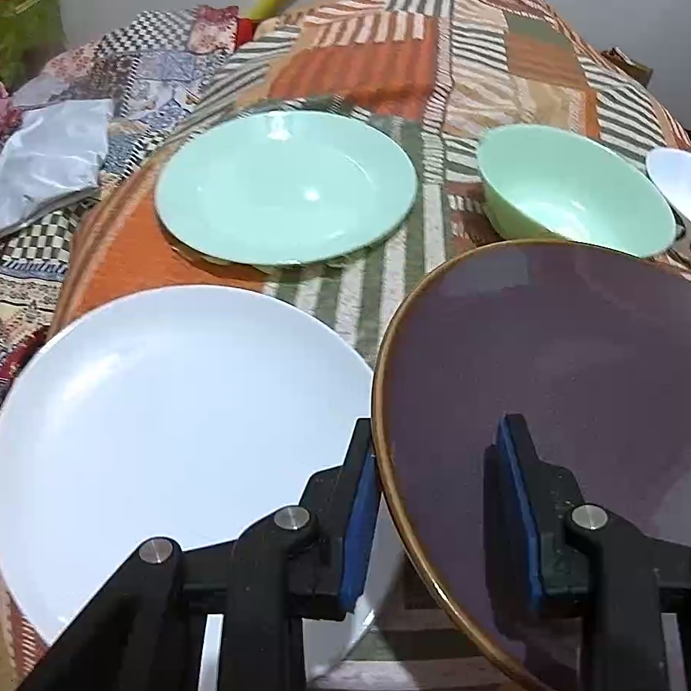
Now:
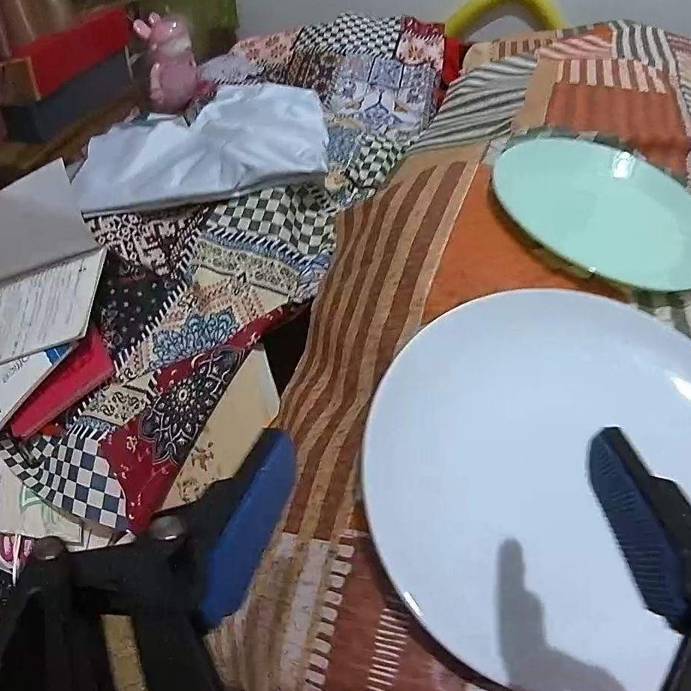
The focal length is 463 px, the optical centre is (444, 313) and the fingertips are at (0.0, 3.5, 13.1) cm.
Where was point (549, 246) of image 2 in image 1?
[182, 241]
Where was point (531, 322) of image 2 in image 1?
[136, 327]
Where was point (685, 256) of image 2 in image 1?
[369, 215]
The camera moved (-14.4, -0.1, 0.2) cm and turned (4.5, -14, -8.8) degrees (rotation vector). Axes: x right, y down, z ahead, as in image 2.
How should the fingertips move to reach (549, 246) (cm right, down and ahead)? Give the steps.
In image 1: (182, 241)
Lens distortion: too large to triangulate
Estimated depth ≈ 26.6 cm
Right of the camera ≈ 6.2 cm
Down from the camera ≈ -4.0 cm
Offset = (right, down, depth) − fingertips = (6.2, -4.0, 26.6) − (0.0, 3.5, 13.1) = (6.2, -7.5, 13.5) cm
Would closing now pinch that exact spot? no
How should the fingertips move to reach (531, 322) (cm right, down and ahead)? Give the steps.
In image 1: (136, 327)
Lens distortion: too large to triangulate
Estimated depth ≈ 22.3 cm
Right of the camera = (x − centre x) × depth ÷ focal length = (531 − 444) × 22.3 ÷ 463 = 4.2 cm
Down from the camera = (y − centre y) × depth ÷ focal length = (322 − 313) × 22.3 ÷ 463 = 0.4 cm
Offset = (right, down, depth) − fingertips = (4.2, 0.4, 22.3) − (0.0, 3.5, 13.1) = (4.2, -3.1, 9.2) cm
Would closing now pinch that exact spot? no
